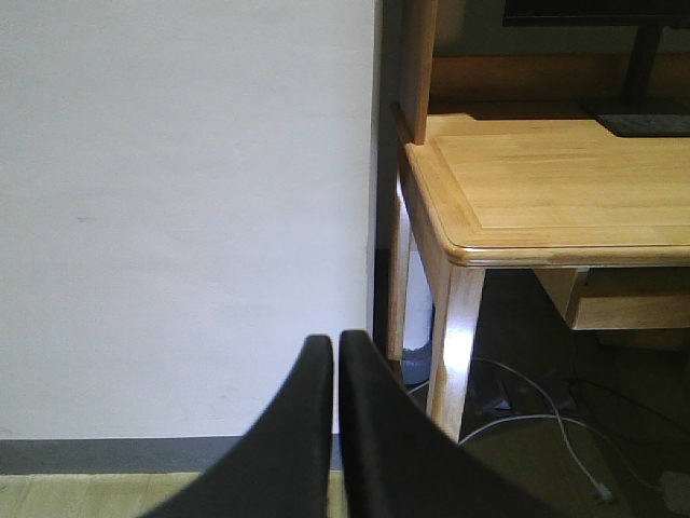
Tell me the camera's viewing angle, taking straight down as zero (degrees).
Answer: 57 deg
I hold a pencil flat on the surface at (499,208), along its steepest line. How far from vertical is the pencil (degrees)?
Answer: 90 deg
